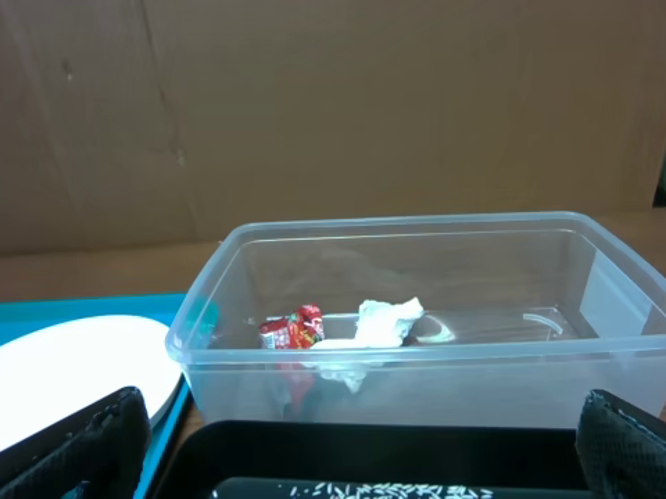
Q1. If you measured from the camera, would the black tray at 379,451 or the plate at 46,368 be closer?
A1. The black tray.

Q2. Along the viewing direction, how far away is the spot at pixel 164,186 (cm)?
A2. Estimated at 58.8 cm.

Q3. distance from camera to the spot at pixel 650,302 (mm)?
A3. Estimated at 272 mm.

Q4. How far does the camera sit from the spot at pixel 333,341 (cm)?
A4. About 37.2 cm from the camera.

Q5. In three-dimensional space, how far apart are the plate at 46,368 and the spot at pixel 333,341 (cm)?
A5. I get 24.8 cm.

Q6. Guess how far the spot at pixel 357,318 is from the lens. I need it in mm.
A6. Estimated at 420 mm.

